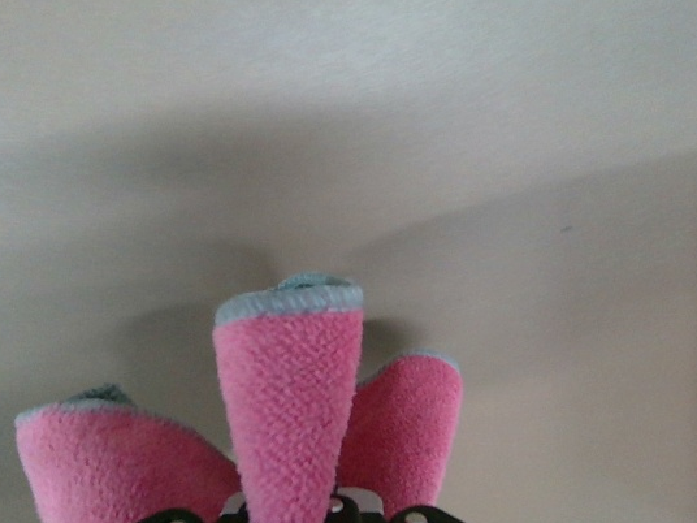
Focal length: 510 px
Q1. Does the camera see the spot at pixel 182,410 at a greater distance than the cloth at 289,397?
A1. Yes.

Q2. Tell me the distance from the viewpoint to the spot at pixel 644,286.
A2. 27.1 cm, roughly.

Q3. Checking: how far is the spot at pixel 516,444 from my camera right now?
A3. Approximately 29.6 cm.

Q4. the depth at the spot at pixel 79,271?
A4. 24.7 cm, roughly.

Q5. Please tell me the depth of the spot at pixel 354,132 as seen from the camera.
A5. About 23.6 cm from the camera.

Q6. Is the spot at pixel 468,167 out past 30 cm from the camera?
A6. No.

